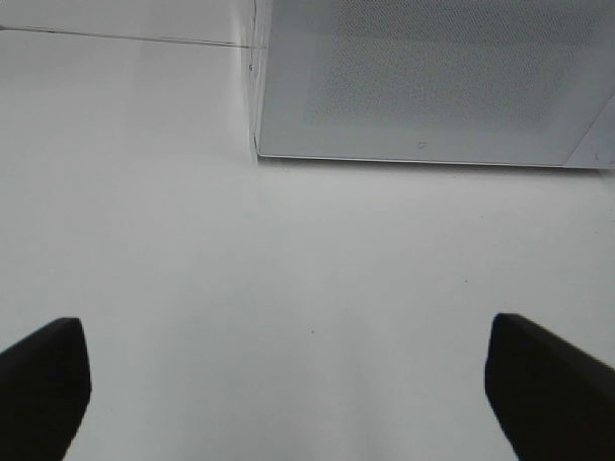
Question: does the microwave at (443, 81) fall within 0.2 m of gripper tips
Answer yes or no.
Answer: no

